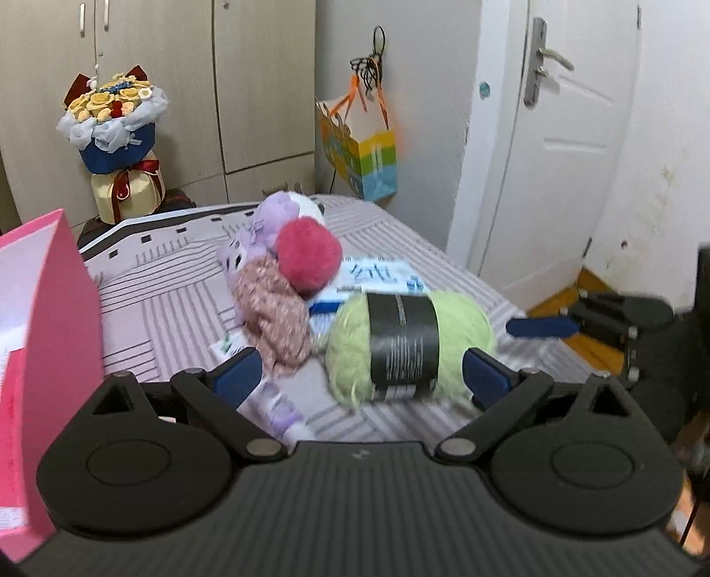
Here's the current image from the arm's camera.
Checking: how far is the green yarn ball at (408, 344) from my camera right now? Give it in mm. 191 millimeters
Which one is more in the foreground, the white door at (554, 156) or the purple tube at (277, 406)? The purple tube
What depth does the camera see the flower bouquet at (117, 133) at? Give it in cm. 49.2 centimeters
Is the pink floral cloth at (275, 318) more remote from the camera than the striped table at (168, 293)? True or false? False
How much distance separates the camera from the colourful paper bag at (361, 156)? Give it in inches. 28.5 inches
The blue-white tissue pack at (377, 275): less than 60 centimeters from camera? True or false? True
